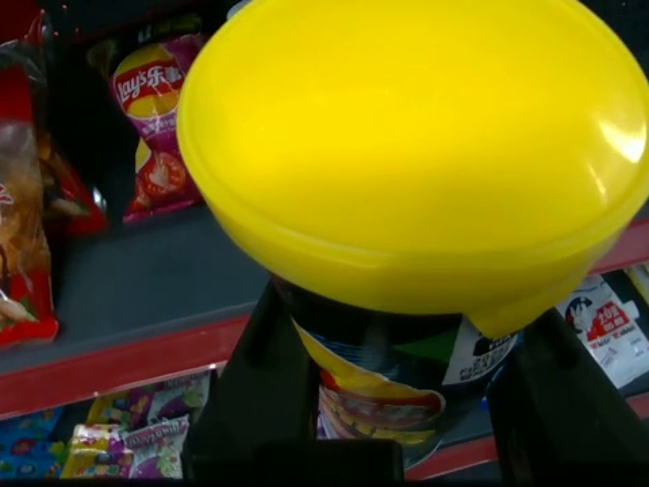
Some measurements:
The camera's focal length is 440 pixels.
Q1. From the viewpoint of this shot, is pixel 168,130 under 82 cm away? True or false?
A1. true

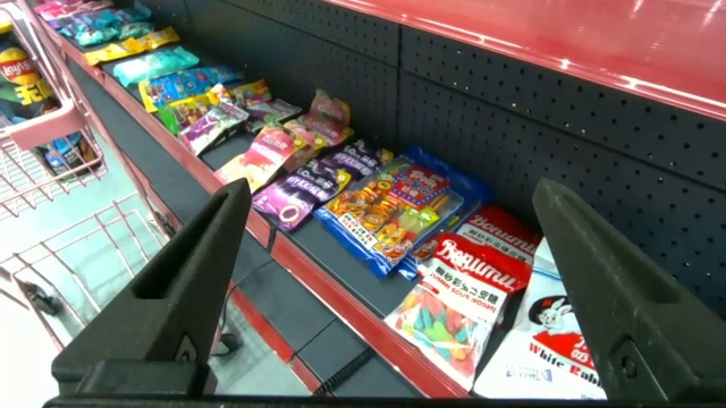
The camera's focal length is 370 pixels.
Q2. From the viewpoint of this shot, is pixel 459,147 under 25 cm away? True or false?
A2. false

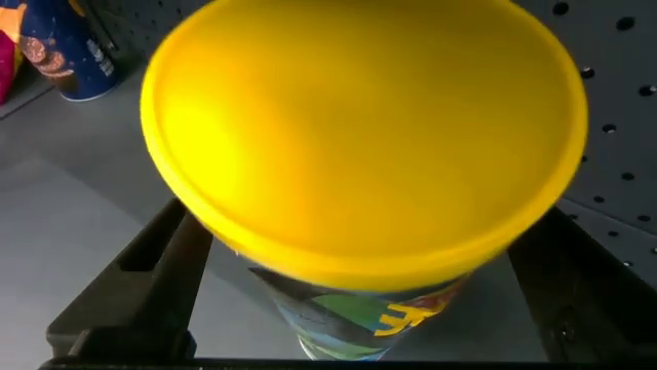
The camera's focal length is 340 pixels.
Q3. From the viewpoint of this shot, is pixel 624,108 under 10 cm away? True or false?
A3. false

